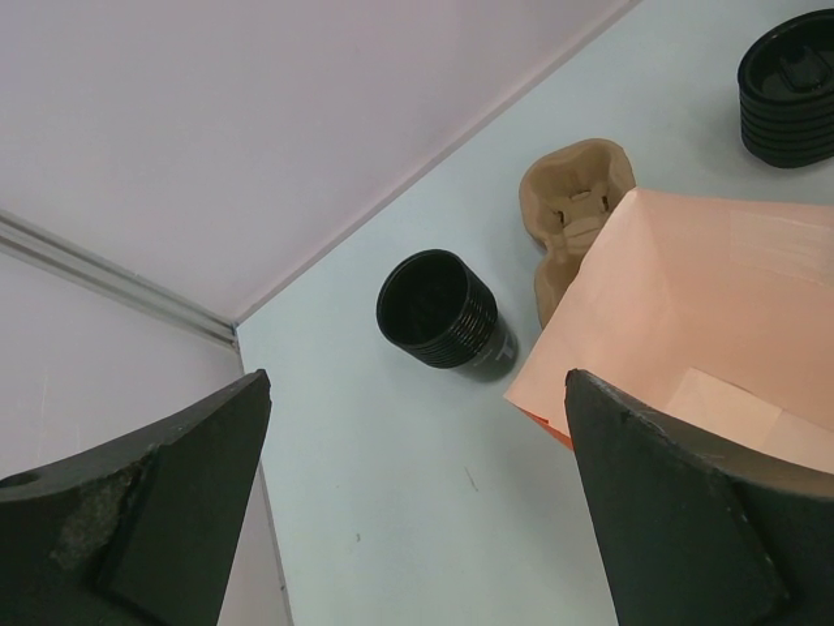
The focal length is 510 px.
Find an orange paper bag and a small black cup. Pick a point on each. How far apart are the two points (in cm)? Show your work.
Orange paper bag: at (696, 305), depth ≈ 30.2 cm
Small black cup: at (438, 313), depth ≈ 48.6 cm
Gap in the image plane ≈ 14.8 cm
Depth gap = 48.6 − 30.2 = 18.4 cm
Total distance = √(gap in the image plane² + depth gap²) = √(14.8² + 18.4²) = 23.6 cm
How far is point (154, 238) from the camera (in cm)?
64.1
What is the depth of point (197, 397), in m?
0.671
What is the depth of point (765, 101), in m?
0.399
